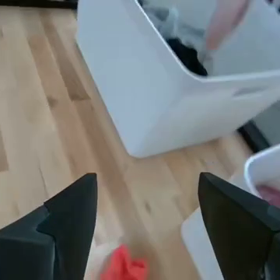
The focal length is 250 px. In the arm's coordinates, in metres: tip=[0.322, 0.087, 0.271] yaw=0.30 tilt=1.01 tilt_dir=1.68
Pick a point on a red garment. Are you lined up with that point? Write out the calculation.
Red garment: pixel (123, 265)
Spot straight below the gripper: (68, 274)
Offset right in the image ≈ 0.065 m
Offset up in the image ≈ 0.010 m
Image right, in the arm's axes = (cos(yaw), sin(yaw)) = (cos(0.30), sin(0.30)) = (0.955, 0.296)
Image up, in the arm's axes = (-sin(yaw), cos(yaw)) = (-0.296, 0.955)
Move = offset right · image right + offset up · image up = 0.065 · (0.955, 0.296) + 0.010 · (-0.296, 0.955) = (0.059, 0.029) m
Goal = tip + move = (0.322, 0.087) + (0.059, 0.029) = (0.381, 0.116) m
Distance to move = √(0.059² + 0.029²) = 0.066 m
Lined up (within 0.02 m)? 0.066 ≥ 0.02, so no
